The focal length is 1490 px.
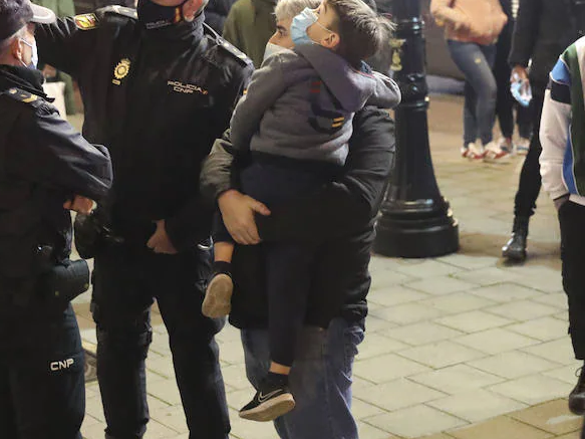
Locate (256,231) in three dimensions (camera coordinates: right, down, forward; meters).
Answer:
(-0.11, 0.04, 4.51)

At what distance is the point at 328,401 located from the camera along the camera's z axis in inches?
180

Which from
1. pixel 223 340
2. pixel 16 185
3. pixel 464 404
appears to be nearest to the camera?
pixel 16 185

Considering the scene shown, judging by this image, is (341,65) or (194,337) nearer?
(341,65)

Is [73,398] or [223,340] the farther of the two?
[223,340]

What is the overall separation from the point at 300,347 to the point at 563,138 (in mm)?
2115

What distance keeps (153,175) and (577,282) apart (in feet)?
7.03

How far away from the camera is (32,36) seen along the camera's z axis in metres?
4.83

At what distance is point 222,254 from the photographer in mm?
4634

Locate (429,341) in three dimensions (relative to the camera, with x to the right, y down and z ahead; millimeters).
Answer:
(691, 610, 7504)

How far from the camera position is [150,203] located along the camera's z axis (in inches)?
203

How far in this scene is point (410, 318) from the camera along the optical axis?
791 cm

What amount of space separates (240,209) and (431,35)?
11.0 m

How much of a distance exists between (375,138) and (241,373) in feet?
9.06

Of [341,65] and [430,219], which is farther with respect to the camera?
[430,219]

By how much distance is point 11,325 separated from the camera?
4.50m

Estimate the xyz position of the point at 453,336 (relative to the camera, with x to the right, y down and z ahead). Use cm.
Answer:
(82, 59, 758)

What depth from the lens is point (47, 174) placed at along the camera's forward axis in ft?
14.5

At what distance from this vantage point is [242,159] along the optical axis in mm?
4692

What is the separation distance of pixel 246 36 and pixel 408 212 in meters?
1.55

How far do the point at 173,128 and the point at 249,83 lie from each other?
54 cm

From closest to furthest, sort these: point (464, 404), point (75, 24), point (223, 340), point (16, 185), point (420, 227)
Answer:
1. point (16, 185)
2. point (75, 24)
3. point (464, 404)
4. point (223, 340)
5. point (420, 227)

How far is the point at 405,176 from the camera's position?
362 inches
